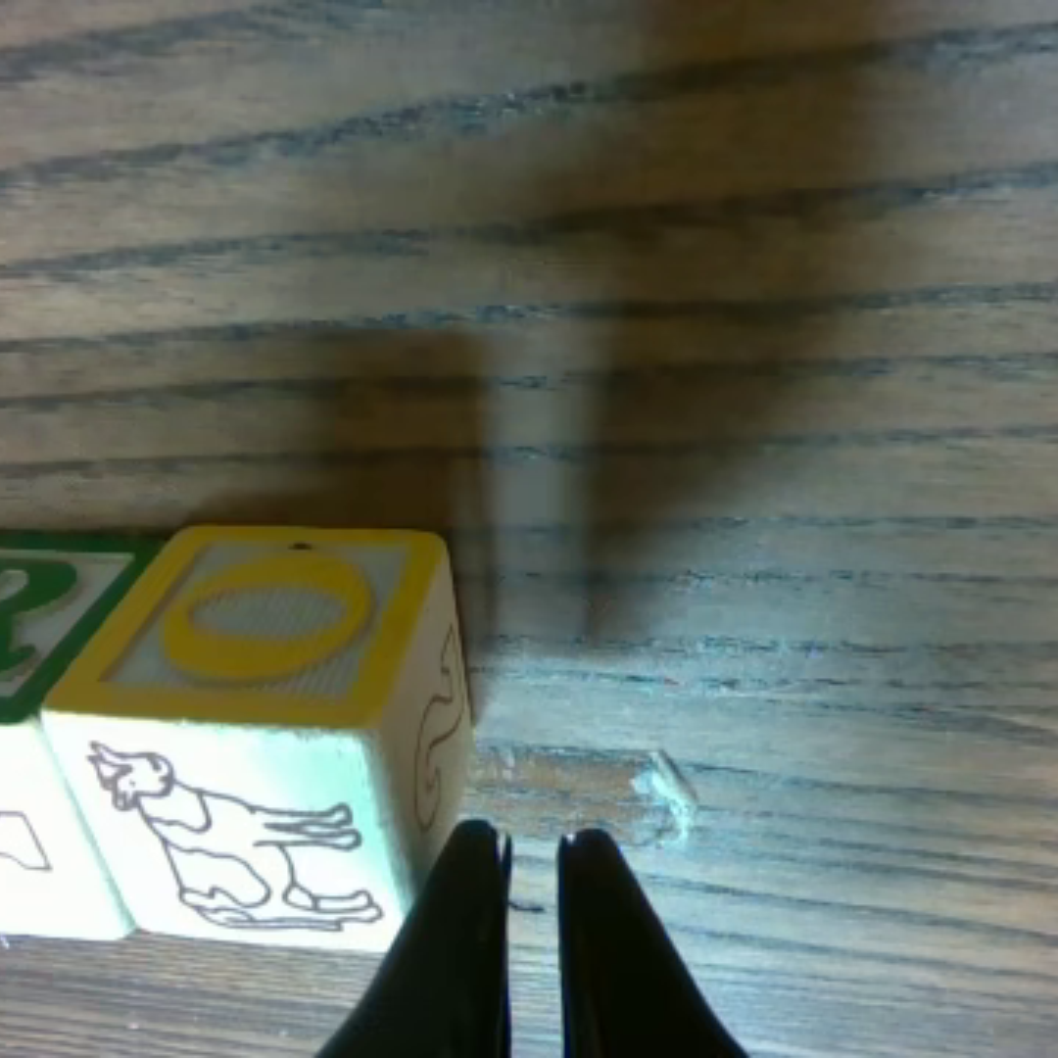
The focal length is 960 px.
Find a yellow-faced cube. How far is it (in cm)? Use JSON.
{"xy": [260, 715], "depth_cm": 8.1}
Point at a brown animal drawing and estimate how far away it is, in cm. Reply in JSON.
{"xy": [227, 836], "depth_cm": 8.7}
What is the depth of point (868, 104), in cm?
7.5
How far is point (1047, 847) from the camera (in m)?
0.116
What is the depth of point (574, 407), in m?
0.092
